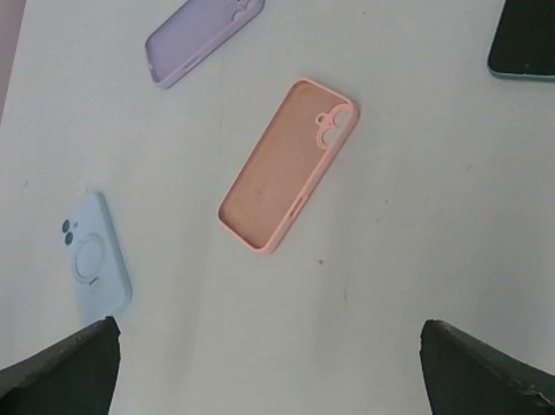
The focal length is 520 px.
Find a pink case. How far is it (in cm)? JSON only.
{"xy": [313, 121], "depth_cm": 44.8}
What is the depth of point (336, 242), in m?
0.42
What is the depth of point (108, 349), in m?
0.14
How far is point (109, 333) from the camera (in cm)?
14.3
